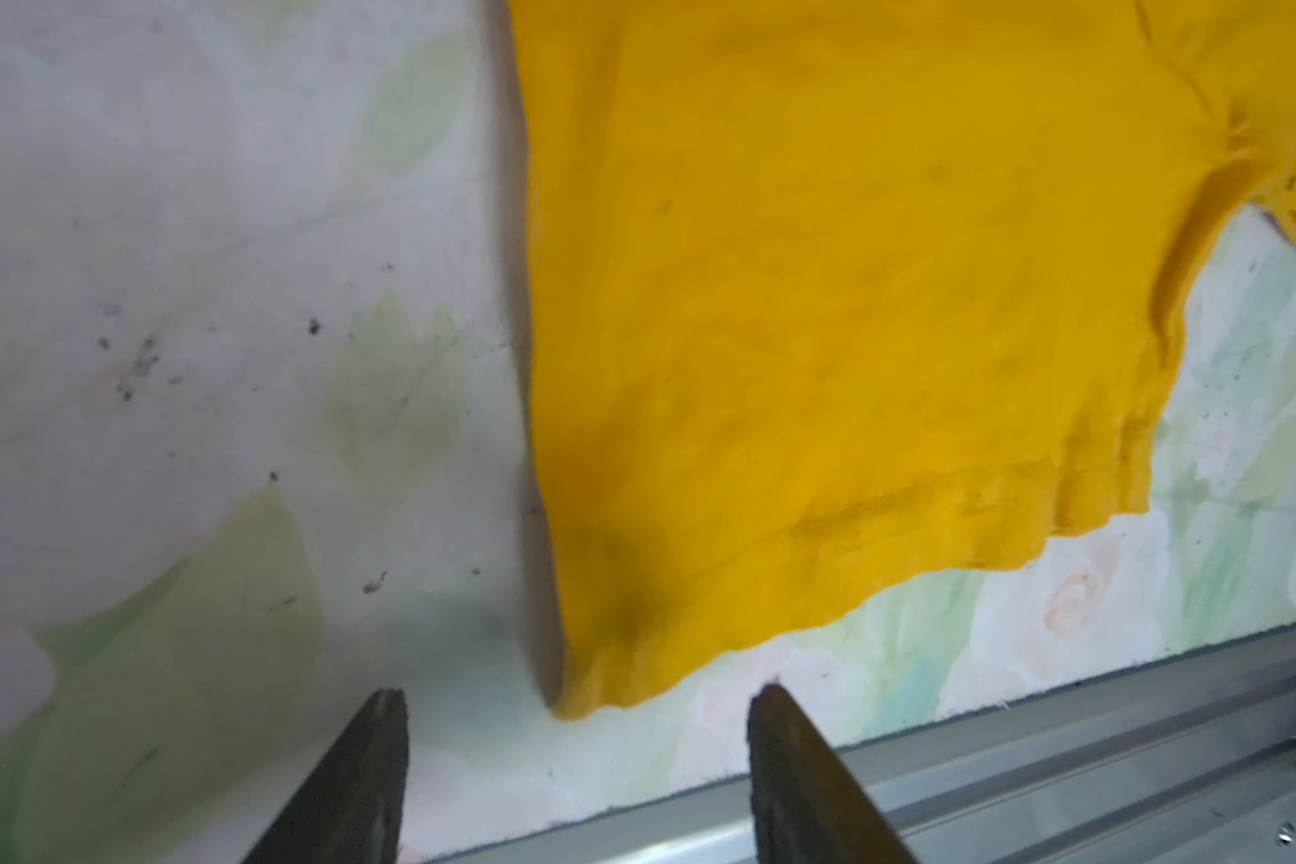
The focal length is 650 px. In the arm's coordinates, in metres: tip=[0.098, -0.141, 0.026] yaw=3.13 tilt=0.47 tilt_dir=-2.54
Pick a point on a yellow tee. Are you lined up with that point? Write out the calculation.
Yellow tee: at (832, 204)
Going straight down, the gripper lands at: (530, 652)
Error right in the picture ≈ 0.054 m
Error up in the picture ≈ 0.071 m
Picture right, in the arm's axes = (cos(yaw), sin(yaw)) = (cos(3.13), sin(3.13)) = (-1.000, 0.012)
Picture up, in the arm's axes = (-sin(yaw), cos(yaw)) = (-0.012, -1.000)
Move = error right · picture right + error up · picture up = 0.054 · (-1.000, 0.012) + 0.071 · (-0.012, -1.000) = (-0.055, -0.070) m
Target = tip + move = (0.098, -0.141) + (-0.055, -0.070) = (0.043, -0.211) m
Length of the move = √((-0.055)² + (-0.070)²) = 0.089 m
Lined up (within 0.02 m)? 0.089 ≥ 0.02, so no
